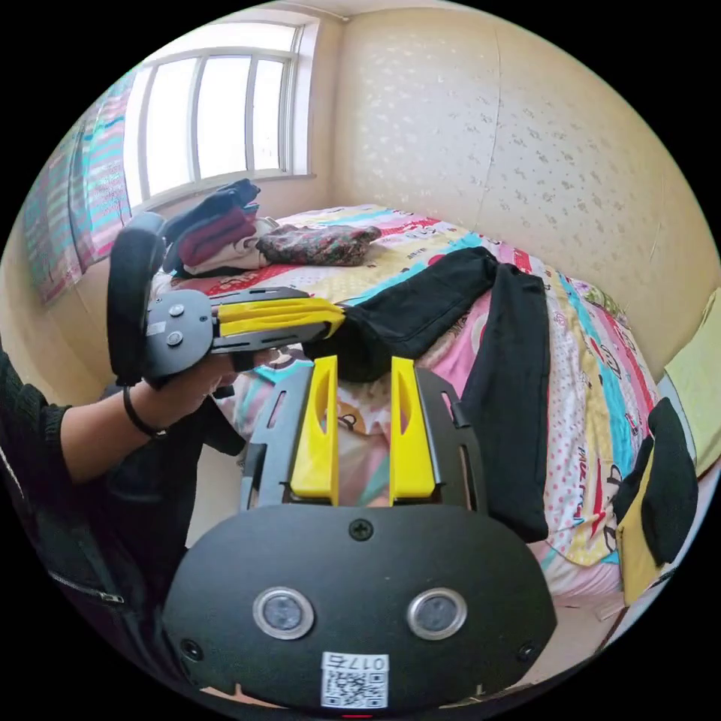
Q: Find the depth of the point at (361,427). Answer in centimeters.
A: Around 23.5 cm.
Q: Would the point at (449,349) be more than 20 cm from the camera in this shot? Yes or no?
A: Yes.
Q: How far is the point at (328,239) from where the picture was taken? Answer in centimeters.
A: Estimated at 54.8 cm.
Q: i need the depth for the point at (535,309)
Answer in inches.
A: That's 19.1 in.
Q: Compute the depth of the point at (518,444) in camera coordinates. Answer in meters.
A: Somewhere near 0.213 m.
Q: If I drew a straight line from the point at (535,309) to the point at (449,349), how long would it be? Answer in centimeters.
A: About 40.0 cm, straight-line.
